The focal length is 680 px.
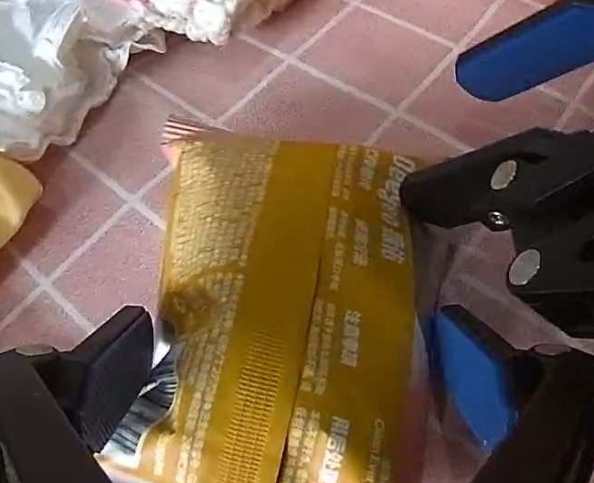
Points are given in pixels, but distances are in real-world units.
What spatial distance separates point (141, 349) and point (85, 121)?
133 millimetres

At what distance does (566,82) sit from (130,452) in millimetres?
182

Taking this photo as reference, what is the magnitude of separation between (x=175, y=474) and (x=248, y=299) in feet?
0.124

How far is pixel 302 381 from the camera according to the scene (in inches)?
5.08

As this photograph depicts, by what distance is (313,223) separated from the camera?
0.476 ft

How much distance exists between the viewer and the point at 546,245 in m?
0.114

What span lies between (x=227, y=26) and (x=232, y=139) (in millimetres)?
76

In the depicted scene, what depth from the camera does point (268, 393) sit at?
12.8 centimetres

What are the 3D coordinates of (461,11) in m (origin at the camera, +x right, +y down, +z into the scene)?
(0.063, -0.086, 0.244)

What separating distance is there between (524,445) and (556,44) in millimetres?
120

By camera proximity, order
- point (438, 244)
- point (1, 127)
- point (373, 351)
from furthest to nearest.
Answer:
point (1, 127), point (438, 244), point (373, 351)

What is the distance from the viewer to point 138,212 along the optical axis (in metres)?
0.214

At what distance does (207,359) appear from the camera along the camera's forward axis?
0.132 metres

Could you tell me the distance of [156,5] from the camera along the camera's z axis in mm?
229

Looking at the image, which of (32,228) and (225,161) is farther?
(32,228)

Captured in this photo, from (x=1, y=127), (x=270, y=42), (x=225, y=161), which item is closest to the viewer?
(x=225, y=161)

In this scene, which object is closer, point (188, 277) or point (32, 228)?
point (188, 277)

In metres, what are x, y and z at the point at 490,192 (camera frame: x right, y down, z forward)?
(0.041, -0.010, 0.140)

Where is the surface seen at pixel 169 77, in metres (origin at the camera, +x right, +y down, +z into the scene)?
(-0.047, -0.060, 0.243)

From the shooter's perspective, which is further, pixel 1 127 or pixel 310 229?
pixel 1 127

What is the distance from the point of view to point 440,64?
0.231 metres

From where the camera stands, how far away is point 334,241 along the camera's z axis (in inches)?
5.65

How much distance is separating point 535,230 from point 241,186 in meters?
0.064
